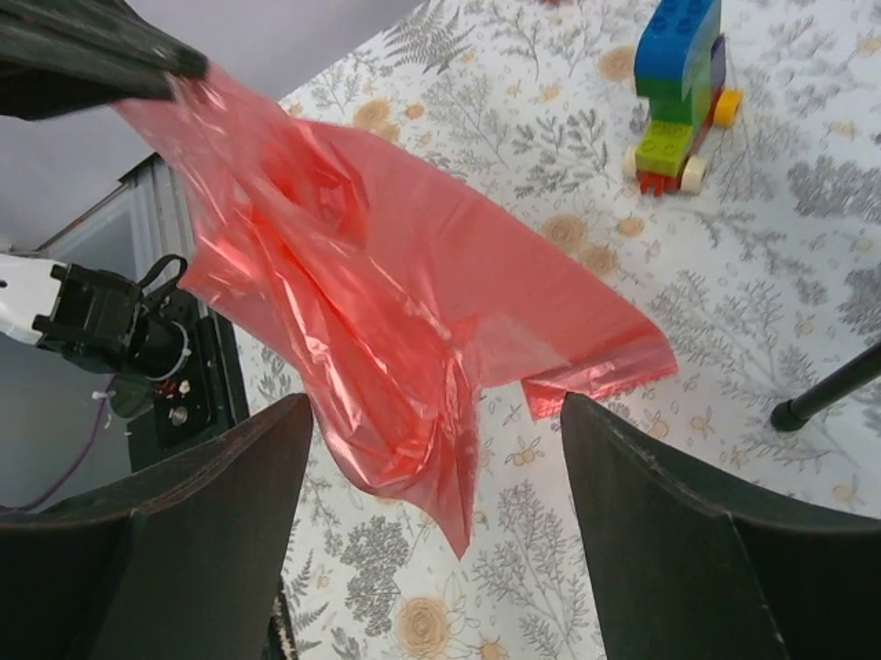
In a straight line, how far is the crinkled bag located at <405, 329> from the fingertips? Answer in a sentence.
The separation between the fingertips and the crinkled bag located at <405, 329> measures 1.3 inches.

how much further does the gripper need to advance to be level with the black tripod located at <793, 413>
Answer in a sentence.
Projected onto the approach axis, the distance from the fingertips to the black tripod located at <793, 413> comes to 3.7 inches.

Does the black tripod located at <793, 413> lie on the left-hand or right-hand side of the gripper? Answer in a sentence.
Relative to the gripper, the black tripod located at <793, 413> is on the right.

